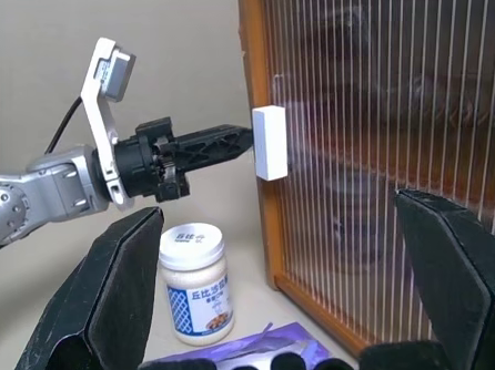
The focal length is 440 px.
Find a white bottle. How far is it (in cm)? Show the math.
Position in the image: (191, 255)
Edge pixels: (166, 288), (227, 280)
Apparent span = √((227 − 166)² + (288 − 280)²) = 62 px
Physical span ≈ 4.8 cm
Distance = focal length × physical span / apparent span = 440 × 4.8 / 62 = 34.1 cm
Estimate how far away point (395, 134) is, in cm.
23.9
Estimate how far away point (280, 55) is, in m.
0.318
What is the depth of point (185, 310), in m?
0.345
